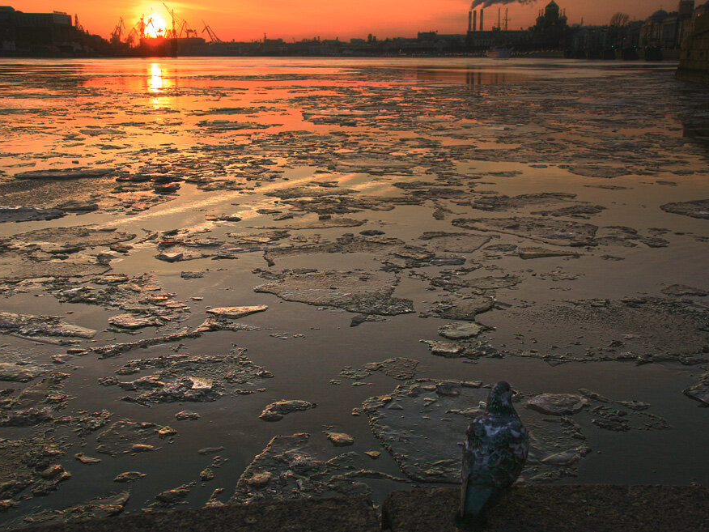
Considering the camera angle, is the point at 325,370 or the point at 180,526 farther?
the point at 325,370

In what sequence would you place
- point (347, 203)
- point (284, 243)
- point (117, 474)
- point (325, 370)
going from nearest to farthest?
point (117, 474), point (325, 370), point (284, 243), point (347, 203)

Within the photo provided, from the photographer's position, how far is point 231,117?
36.9 ft

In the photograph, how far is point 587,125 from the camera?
1027 centimetres

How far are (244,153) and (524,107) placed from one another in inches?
307

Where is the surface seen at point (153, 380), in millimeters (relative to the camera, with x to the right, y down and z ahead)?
(-757, 432, 2301)

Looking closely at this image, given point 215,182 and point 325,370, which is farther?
point 215,182

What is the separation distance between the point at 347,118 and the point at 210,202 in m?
6.51

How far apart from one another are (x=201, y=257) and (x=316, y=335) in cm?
129

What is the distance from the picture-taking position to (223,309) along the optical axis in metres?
2.96

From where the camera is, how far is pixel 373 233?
422 centimetres

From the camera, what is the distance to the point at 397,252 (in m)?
3.82

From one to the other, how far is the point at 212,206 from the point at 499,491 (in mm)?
3894

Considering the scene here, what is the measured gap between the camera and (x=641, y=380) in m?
2.35

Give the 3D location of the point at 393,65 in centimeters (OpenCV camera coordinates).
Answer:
(333, -1701, 5238)

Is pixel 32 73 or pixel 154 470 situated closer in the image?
pixel 154 470

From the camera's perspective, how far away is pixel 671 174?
6295 mm

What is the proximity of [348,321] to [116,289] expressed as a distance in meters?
1.26

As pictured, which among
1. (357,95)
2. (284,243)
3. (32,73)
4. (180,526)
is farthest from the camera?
(32,73)

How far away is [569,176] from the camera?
6.23 metres

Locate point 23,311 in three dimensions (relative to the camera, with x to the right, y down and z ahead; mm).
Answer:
(-1581, 216, 2905)

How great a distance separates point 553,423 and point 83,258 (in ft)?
9.27

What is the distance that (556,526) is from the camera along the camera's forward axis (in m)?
1.42
